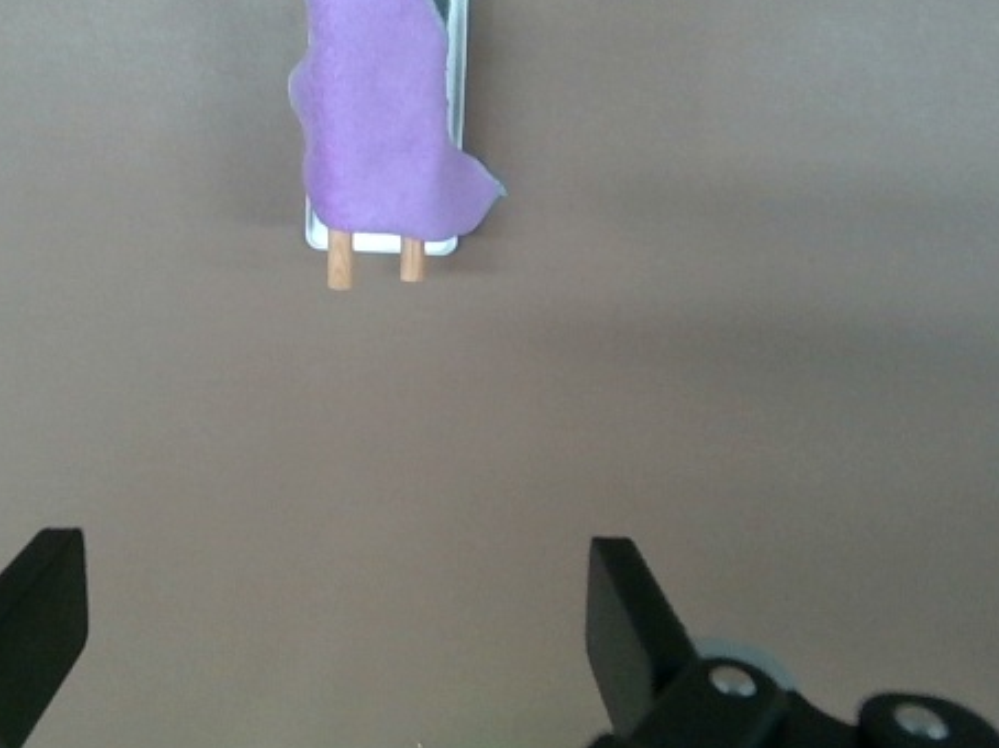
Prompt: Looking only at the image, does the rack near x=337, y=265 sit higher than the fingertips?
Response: Yes

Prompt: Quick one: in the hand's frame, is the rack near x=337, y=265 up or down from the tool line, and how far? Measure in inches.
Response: Up 1.3 inches

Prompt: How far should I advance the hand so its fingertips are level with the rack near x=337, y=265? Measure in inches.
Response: 12.5 inches

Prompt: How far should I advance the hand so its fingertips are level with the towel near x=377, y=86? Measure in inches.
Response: 11.9 inches

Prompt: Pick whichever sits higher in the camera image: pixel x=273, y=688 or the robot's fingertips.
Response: The robot's fingertips

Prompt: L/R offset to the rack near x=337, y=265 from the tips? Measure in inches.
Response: Left 0.9 inches

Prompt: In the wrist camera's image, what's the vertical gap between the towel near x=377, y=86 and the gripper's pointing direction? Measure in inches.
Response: Up 5.1 inches

